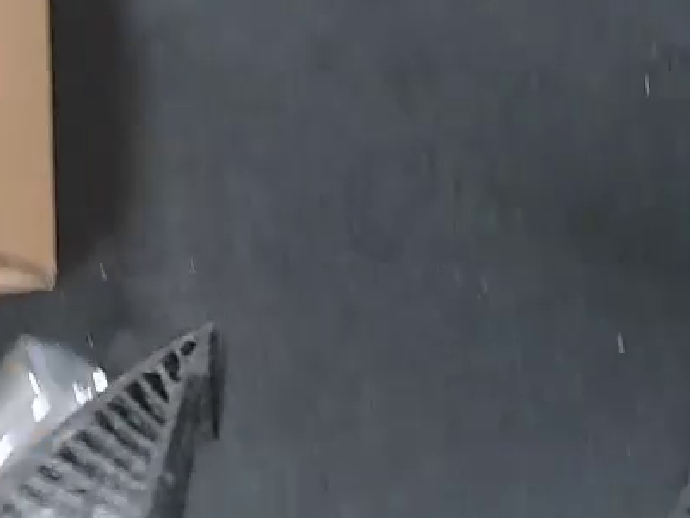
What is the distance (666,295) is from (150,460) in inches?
6.70

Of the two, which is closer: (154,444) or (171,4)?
(154,444)

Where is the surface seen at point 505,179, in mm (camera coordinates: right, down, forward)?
(47, -24, 235)

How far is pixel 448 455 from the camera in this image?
0.226 m

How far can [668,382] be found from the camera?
0.724 ft

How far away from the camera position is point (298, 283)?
0.240 meters

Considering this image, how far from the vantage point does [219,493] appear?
9.24 inches

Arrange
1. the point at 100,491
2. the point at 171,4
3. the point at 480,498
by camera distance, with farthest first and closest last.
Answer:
the point at 171,4
the point at 480,498
the point at 100,491

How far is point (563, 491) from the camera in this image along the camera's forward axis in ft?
0.725

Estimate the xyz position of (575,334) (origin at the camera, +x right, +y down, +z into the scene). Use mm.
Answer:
(65, 21, 226)

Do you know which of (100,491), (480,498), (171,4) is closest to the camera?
(100,491)

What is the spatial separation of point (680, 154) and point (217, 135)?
5.47 inches

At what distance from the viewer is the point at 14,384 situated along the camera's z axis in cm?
24.9

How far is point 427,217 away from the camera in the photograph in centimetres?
23.6

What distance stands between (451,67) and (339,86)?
0.116ft

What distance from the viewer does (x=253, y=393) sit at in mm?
237

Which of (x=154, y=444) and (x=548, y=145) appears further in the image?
(x=548, y=145)

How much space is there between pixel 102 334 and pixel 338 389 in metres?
0.078

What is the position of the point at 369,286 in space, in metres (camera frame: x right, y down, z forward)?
(0.007, 0.008, 0.236)

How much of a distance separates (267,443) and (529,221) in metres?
0.101

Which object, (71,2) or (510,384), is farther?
(71,2)

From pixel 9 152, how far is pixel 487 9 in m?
0.151

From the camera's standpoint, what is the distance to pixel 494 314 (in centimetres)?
22.9
